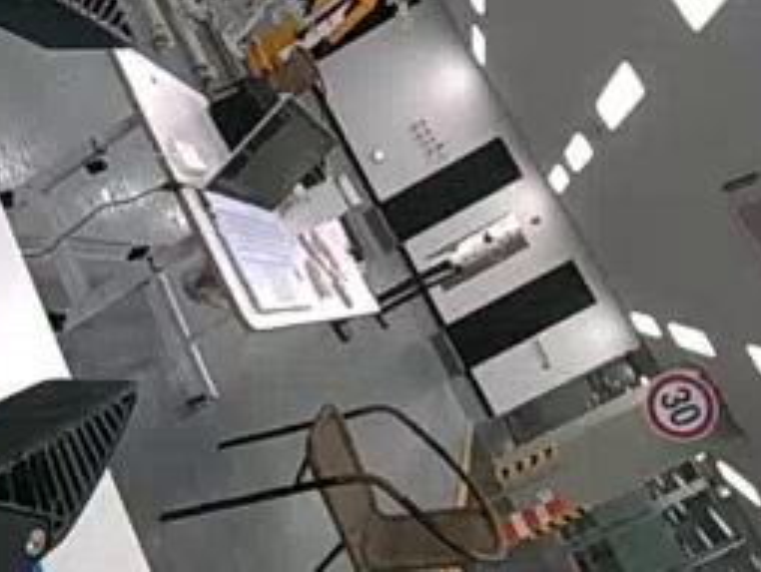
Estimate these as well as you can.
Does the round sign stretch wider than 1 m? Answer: No.
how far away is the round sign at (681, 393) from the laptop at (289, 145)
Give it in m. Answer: About 4.05 m.
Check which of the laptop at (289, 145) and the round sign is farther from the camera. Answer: The round sign.
